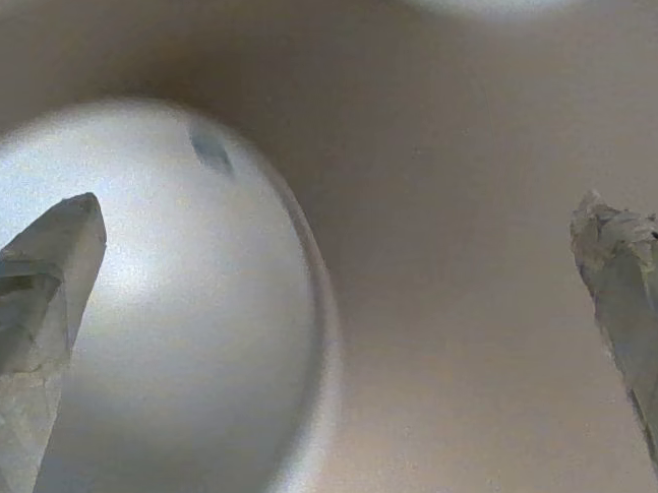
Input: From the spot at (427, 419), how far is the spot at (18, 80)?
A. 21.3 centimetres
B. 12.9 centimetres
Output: A. 21.3 centimetres
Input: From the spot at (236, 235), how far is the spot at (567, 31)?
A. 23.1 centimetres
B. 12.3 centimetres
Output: B. 12.3 centimetres
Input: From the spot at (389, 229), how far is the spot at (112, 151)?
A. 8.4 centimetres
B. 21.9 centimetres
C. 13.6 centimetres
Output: A. 8.4 centimetres
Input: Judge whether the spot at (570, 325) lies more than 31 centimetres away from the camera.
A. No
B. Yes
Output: A. No
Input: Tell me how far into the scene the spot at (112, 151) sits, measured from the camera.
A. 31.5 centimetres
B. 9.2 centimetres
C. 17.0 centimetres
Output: C. 17.0 centimetres
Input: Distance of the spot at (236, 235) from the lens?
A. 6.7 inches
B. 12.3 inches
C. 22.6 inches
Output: A. 6.7 inches
